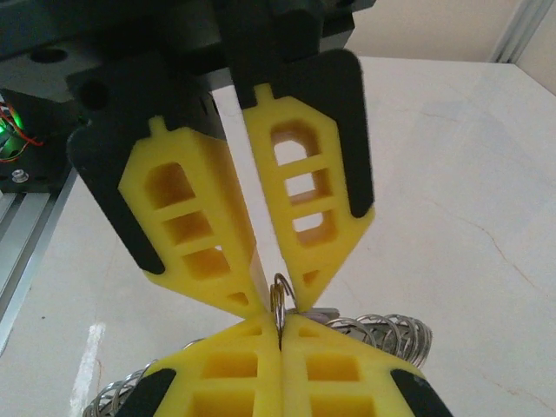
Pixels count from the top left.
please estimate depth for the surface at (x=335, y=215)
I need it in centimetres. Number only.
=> 8.4
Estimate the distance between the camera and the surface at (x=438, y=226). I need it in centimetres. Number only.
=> 34.2
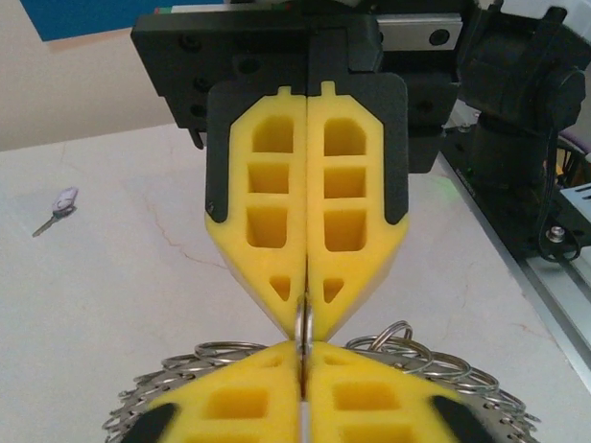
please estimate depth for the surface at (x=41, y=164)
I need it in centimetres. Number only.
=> 53.7
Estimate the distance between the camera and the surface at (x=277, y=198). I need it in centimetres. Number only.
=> 9.6
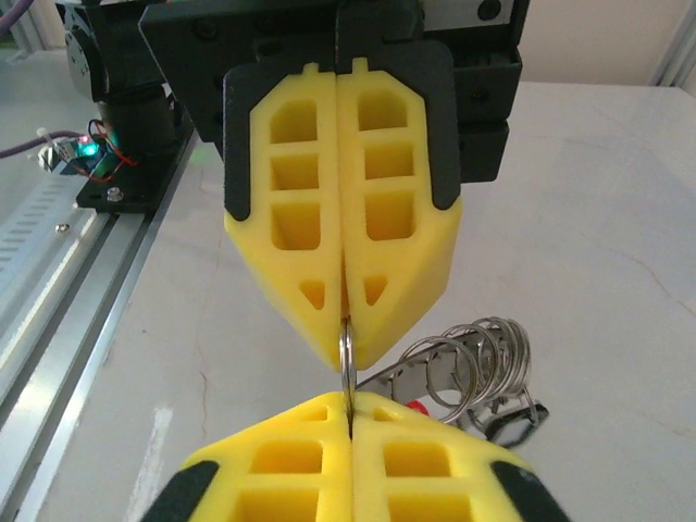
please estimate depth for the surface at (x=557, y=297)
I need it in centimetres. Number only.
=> 32.5
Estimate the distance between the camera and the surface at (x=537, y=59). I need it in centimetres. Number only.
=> 68.9
